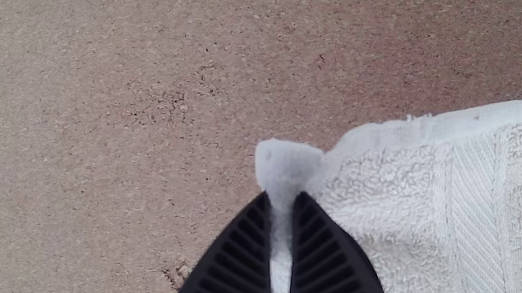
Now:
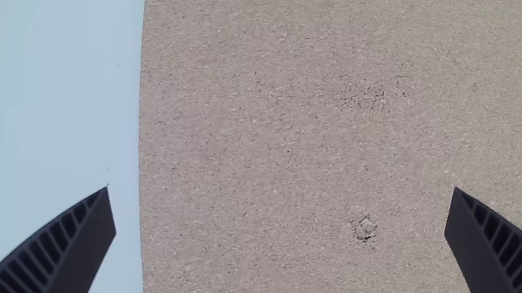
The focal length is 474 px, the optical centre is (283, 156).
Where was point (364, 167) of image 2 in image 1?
[169, 201]
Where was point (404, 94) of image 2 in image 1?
[212, 91]
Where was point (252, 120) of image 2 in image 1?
[44, 159]
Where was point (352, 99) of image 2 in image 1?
[145, 112]
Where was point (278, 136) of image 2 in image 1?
[70, 175]
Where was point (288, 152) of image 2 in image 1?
[83, 192]
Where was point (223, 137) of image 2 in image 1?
[22, 183]
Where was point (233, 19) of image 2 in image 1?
[17, 38]
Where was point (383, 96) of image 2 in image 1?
[183, 101]
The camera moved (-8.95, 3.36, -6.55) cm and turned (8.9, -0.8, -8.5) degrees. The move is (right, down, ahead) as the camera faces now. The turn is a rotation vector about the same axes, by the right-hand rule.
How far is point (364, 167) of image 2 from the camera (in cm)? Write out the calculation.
In image 1: (169, 201)
Lens distortion: small
Without the rotation = (169, 201) rotated by (-8.9, 0.8, 8.5) degrees = (162, 259)
Parallax in x = 162 - 364 = -202 px
Pixels from centre = 162 - 283 = -121 px
Depth = (focal length * move right - pixels from centre * move ahead) / parallax = (474 * (-8.95) - (-121) * (-6.55)) / (-202) = (-4242.3 - 792.55) / (-202) = -5034.85 / (-202) = 24.9 cm
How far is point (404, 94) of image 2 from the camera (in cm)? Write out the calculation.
In image 1: (212, 91)
Lens distortion: too large to triangulate
Depth by eye ~ 24.9 cm
